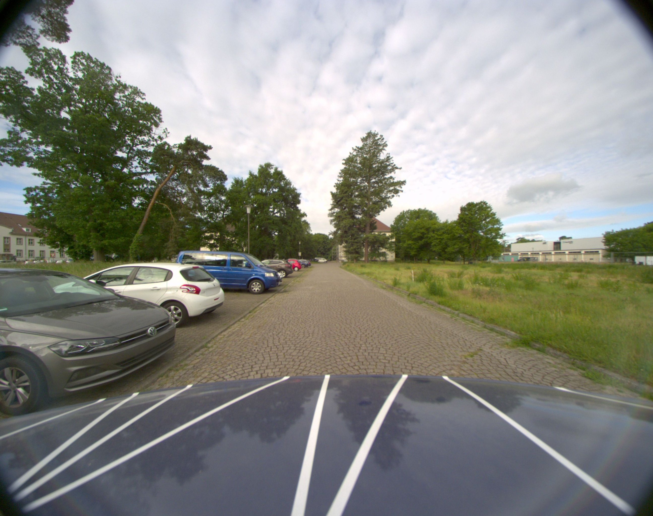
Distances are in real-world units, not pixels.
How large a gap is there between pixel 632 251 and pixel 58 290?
13335cm

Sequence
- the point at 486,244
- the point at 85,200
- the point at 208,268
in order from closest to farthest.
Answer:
the point at 208,268 → the point at 85,200 → the point at 486,244

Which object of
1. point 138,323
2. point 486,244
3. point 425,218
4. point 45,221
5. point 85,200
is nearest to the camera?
point 138,323

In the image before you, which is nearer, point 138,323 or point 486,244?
point 138,323

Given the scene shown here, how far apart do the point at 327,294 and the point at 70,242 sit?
63289 mm

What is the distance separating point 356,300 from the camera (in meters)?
9.42

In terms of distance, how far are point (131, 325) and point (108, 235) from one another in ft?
147

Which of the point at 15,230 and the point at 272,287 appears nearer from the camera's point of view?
the point at 272,287

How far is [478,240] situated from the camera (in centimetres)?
3951

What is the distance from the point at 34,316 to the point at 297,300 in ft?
21.9

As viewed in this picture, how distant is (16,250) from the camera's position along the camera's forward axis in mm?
71610

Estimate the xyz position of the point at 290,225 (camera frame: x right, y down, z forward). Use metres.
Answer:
(-10.69, -10.15, 66.41)

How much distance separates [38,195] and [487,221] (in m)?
84.6

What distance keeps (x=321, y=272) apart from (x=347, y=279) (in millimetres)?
8474

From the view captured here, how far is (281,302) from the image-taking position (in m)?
9.03

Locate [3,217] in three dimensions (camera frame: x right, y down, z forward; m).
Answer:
(-102.63, -13.58, 72.59)

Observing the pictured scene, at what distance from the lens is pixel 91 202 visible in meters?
28.3

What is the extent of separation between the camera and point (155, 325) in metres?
3.47

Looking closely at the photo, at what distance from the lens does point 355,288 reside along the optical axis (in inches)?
536

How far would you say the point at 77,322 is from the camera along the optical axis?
2957 mm

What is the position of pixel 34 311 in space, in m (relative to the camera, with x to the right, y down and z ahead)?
(-4.65, 0.81, 3.63)

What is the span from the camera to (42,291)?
3.36 metres
